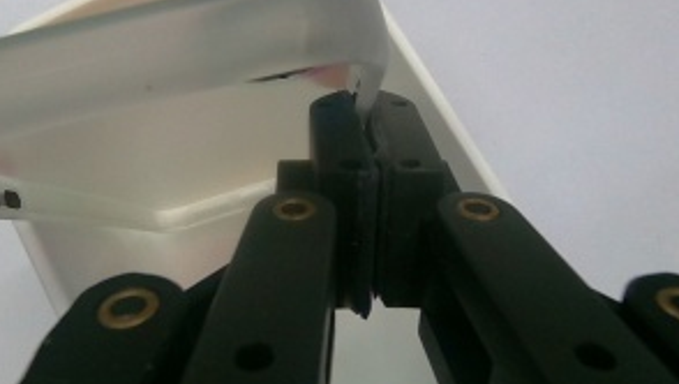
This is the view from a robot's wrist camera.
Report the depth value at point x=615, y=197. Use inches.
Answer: 8 in
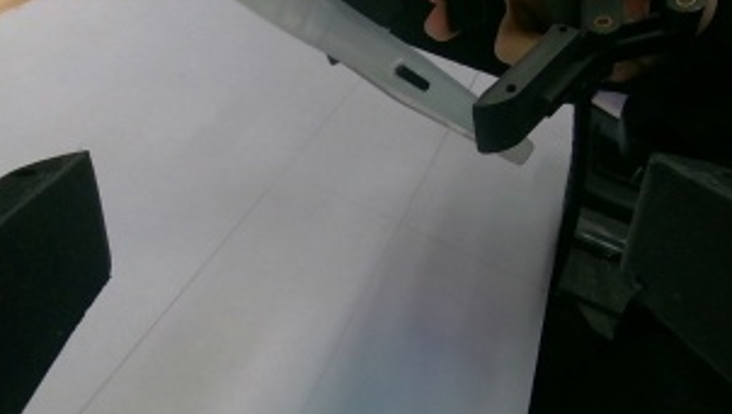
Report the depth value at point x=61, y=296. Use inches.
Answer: 3 in
